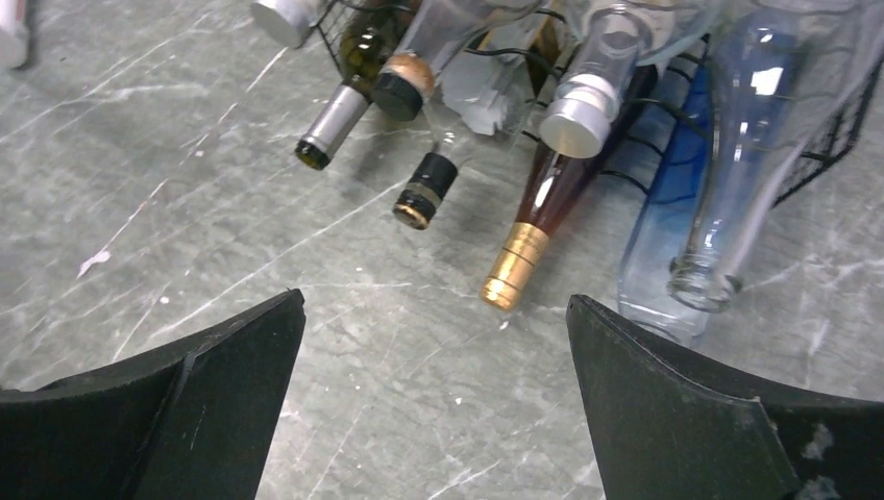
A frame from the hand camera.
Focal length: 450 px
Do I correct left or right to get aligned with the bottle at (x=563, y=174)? Right.
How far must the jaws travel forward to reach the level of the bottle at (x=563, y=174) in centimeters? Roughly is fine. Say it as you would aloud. Eighteen centimetres.
